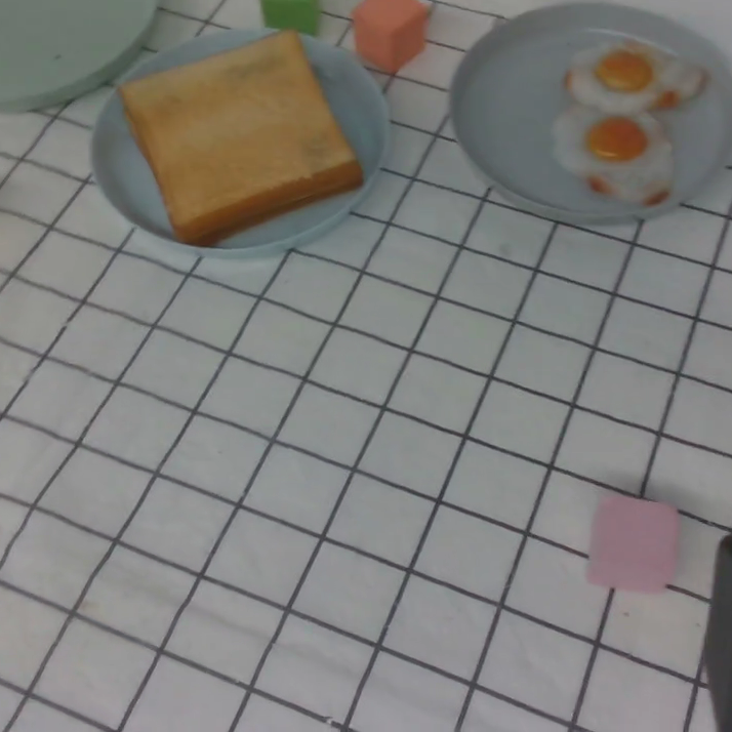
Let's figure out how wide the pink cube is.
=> about 4.0 cm
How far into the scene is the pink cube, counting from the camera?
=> about 43.5 cm
